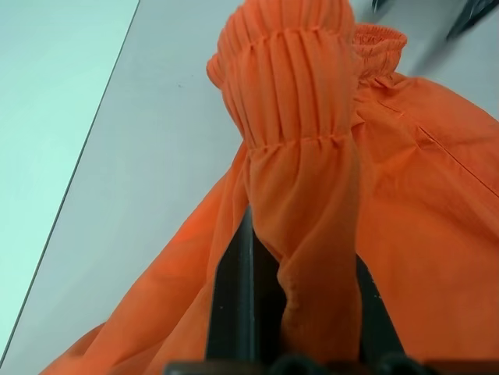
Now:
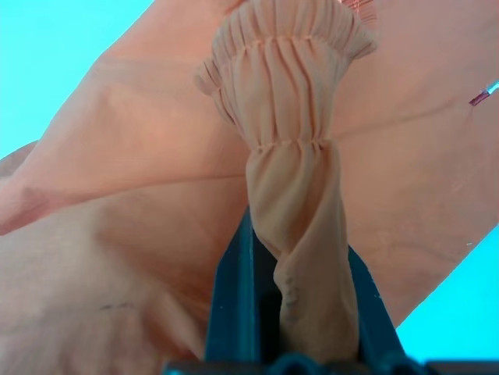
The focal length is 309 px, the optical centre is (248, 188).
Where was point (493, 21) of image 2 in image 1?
out of view
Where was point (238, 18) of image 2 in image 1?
moved
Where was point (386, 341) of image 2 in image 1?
on the gripper
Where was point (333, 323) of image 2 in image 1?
moved
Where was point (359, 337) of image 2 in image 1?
on the gripper
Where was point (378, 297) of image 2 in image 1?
on the gripper
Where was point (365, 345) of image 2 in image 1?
on the gripper
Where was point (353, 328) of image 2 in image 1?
on the gripper
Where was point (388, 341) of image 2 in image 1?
on the gripper
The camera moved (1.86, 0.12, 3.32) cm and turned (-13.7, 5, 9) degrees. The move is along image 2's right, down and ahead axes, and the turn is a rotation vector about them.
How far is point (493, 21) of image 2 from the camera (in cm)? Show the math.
In image 1: out of view, so can't triangulate
Estimated depth ≈ 12.9 cm
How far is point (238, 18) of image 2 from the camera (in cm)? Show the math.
In image 1: it moved, so can't triangulate
Estimated depth ≈ 6.5 cm
